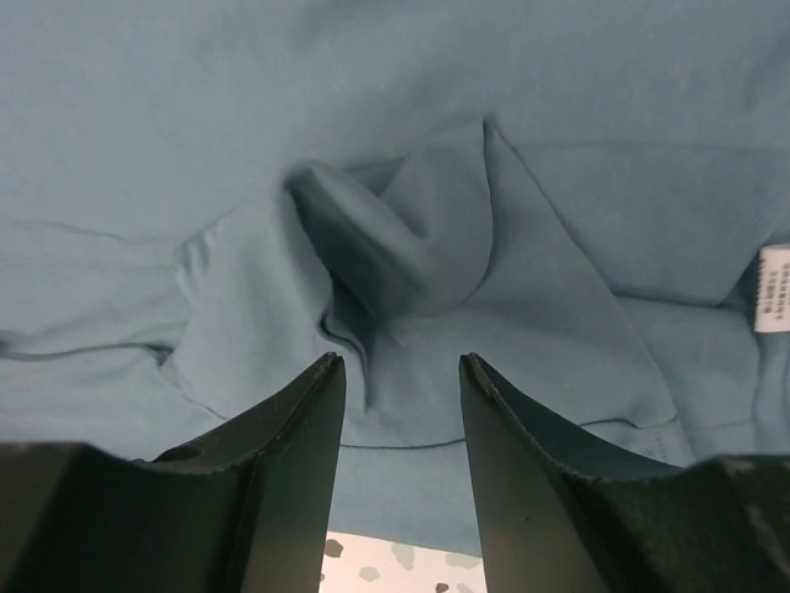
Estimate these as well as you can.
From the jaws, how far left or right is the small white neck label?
11.2 cm to the right

